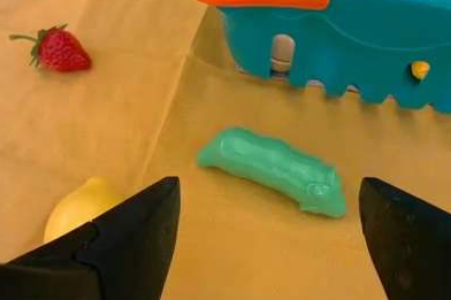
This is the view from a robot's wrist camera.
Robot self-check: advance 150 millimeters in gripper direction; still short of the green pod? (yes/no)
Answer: No
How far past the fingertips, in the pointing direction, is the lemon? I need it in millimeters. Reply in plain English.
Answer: The approach-axis offset between the TCP and the lemon is 57 millimeters.
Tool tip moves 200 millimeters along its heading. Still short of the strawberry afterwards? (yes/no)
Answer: No
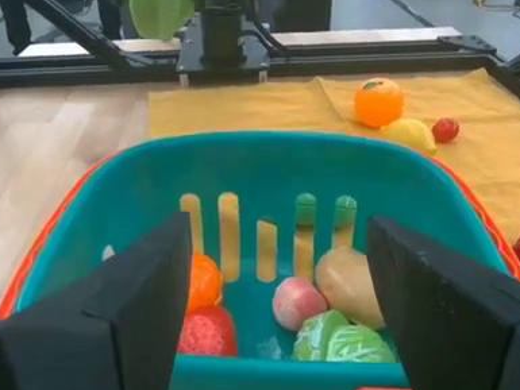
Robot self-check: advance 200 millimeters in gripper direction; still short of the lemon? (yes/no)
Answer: Yes
